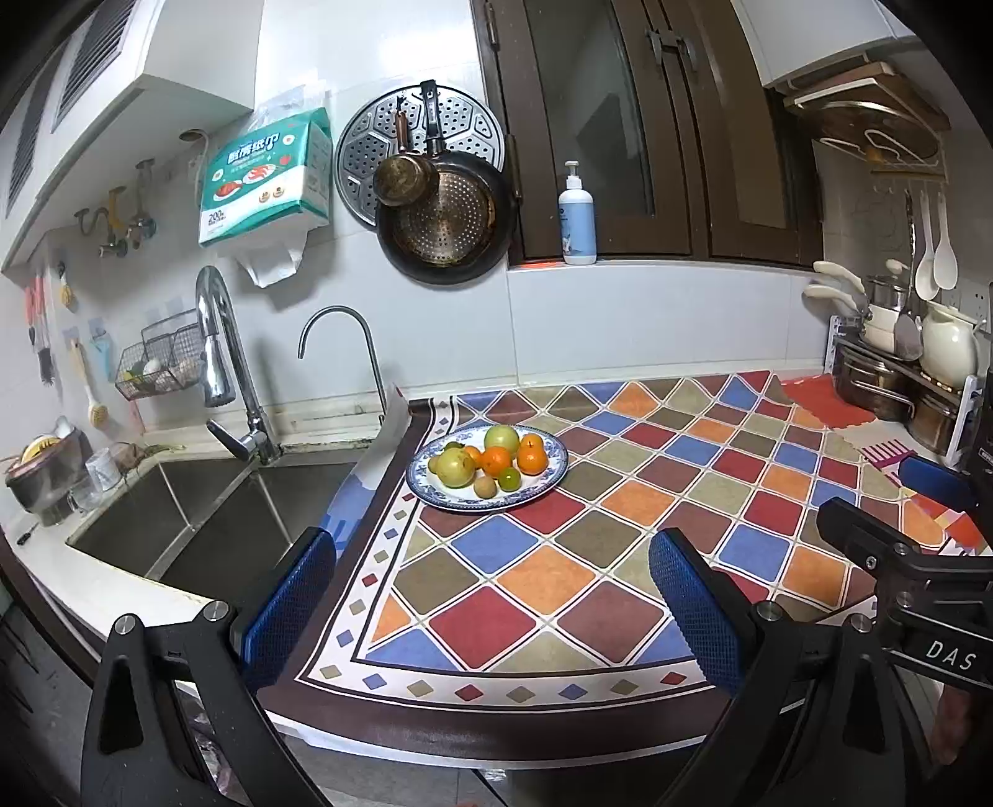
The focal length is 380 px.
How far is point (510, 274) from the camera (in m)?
0.611
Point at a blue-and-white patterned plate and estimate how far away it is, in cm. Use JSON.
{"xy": [426, 486], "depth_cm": 48.5}
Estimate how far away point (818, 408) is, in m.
0.545
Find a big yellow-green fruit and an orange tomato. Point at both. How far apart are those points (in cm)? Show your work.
Big yellow-green fruit: pixel (457, 469), depth ≈ 46.8 cm
Orange tomato: pixel (494, 460), depth ≈ 48.2 cm
Gap across the image ≈ 4.8 cm
Depth gap = 48.2 − 46.8 = 1.4 cm
Straight-line distance = √(gap across the image² + depth gap²) = √(4.8² + 1.4²) = 5.0 cm
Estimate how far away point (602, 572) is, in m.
0.332
